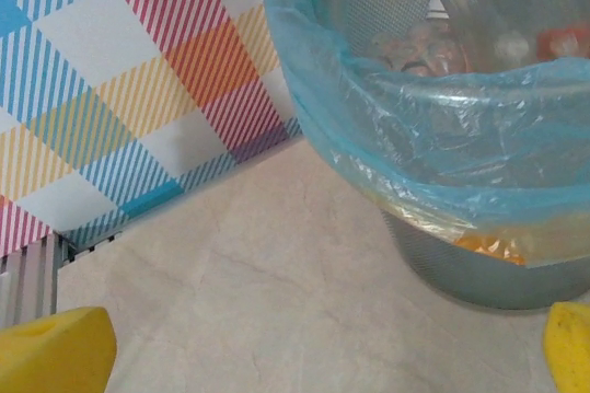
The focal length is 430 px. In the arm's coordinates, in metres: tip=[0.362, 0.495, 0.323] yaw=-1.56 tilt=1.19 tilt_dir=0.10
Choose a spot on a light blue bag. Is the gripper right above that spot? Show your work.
Light blue bag: at (548, 159)
Going straight down, the gripper lands: below the image
Offset right in the image ≈ 0.074 m
Offset up in the image ≈ 0.069 m
Image right, in the arm's axes = (cos(yaw), sin(yaw)) = (cos(-1.56), sin(-1.56)) = (0.011, -1.000)
Image up, in the arm's axes = (-sin(yaw), cos(yaw)) = (1.000, 0.011)
Move = offset right * image right + offset up * image up = 0.074 * (0.011, -1.000) + 0.069 * (1.000, 0.011) = (0.070, -0.073) m
Target = tip + move = (0.362, 0.495) + (0.070, -0.073) = (0.432, 0.422) m
Distance to move = sqrt(0.070^2 + (-0.073)^2) = 0.101 m
Lined up (within 0.02 m)? 0.101 >= 0.02, so no
